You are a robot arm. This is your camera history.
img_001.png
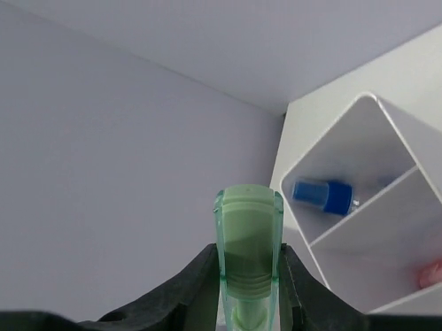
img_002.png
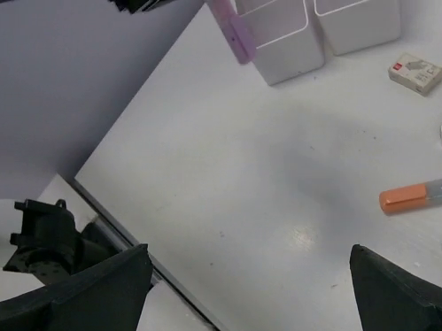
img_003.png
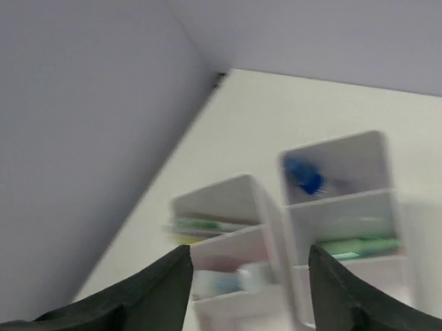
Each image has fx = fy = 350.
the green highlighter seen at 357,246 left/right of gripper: Right.
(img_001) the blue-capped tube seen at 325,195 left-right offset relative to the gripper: Right: 47 millimeters.
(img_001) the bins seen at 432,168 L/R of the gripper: Right.
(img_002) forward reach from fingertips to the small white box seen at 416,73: 293 millimeters.
